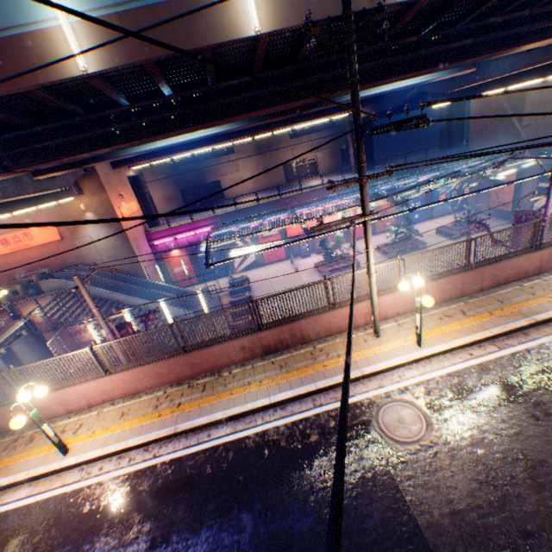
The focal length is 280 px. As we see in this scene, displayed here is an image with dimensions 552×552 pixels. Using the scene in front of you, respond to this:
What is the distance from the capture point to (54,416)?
9.15 meters

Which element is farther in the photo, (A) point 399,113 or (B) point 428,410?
(A) point 399,113

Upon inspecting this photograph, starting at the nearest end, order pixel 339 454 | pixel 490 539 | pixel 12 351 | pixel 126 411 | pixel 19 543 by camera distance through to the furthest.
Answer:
pixel 339 454, pixel 490 539, pixel 19 543, pixel 126 411, pixel 12 351

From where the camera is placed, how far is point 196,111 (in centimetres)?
1113

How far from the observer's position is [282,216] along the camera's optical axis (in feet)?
78.7

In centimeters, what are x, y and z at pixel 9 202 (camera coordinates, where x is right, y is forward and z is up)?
(-1499, 1555, 415)

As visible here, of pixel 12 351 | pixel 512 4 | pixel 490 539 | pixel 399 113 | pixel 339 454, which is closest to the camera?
pixel 339 454

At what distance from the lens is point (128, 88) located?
10141mm

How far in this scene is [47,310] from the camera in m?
19.1

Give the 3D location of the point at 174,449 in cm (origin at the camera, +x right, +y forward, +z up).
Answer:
(-272, 739, -466)

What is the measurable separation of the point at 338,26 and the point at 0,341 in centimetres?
2284

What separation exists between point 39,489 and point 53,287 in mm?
18900

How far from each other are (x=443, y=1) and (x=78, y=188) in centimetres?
2578

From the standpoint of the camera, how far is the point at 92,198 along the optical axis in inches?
931

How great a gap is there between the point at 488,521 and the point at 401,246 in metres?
25.9

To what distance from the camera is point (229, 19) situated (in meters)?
7.77

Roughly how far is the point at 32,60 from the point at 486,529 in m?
14.6

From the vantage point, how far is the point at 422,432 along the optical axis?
6363 mm

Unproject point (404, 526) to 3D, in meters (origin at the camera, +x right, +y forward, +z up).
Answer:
(2.31, 4.98, -4.52)

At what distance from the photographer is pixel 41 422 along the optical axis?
914 centimetres

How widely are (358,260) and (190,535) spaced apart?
2629cm

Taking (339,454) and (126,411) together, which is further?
(126,411)

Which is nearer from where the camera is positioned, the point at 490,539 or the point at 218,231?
the point at 490,539
